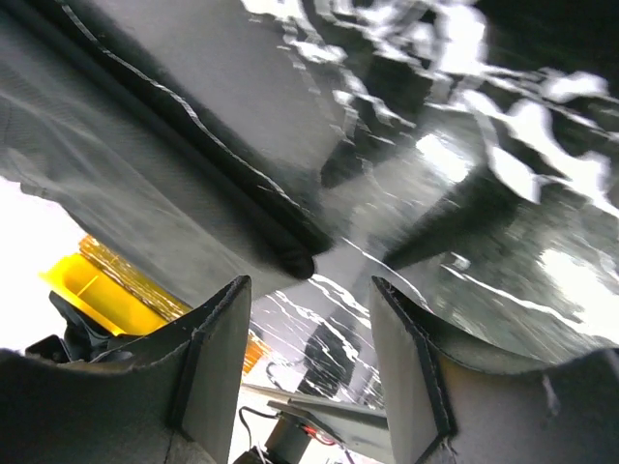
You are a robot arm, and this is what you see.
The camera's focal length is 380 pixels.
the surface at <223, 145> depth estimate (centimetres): 14.3
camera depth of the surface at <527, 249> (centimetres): 10.3
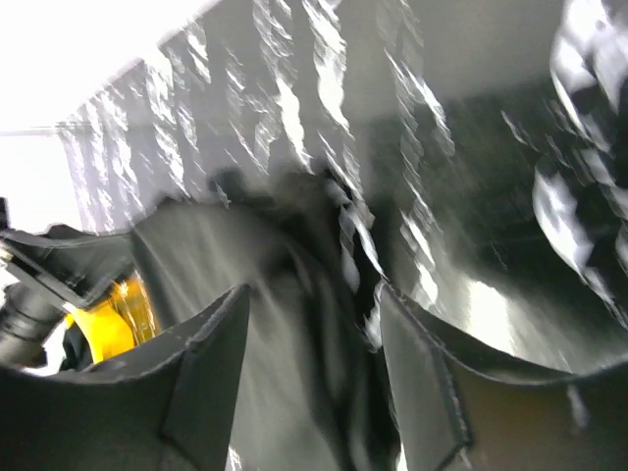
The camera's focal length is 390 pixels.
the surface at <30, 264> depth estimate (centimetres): 34.8
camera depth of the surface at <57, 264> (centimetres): 35.4
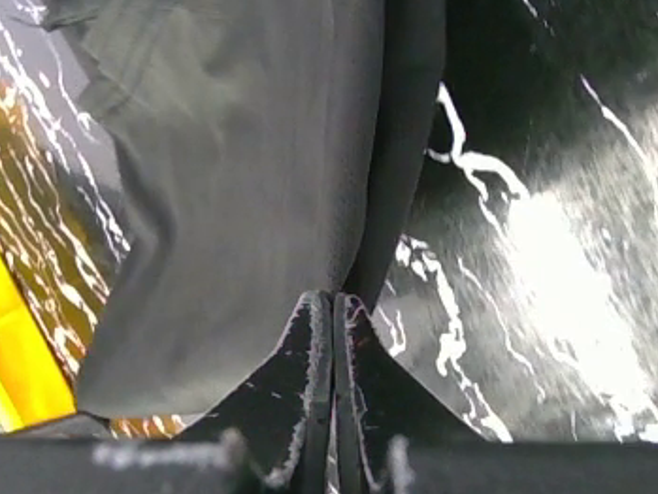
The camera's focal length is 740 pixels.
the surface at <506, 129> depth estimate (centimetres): 22.7
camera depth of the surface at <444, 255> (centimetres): 26.9
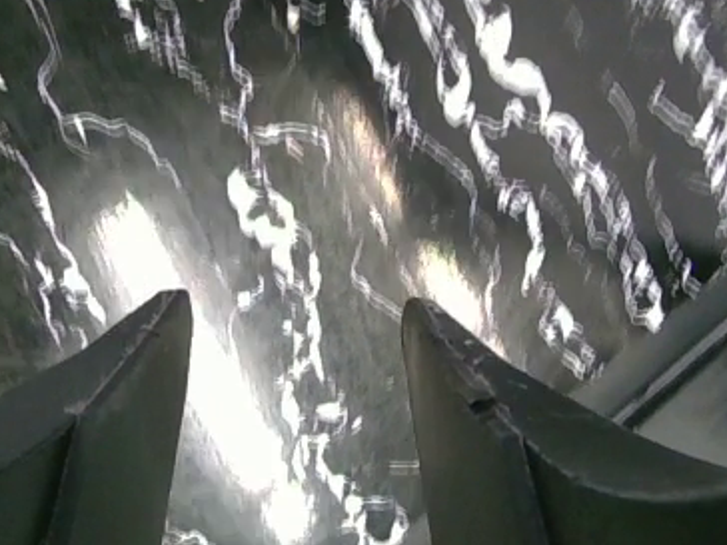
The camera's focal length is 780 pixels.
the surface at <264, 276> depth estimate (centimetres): 37.4
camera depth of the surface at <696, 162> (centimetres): 50.0
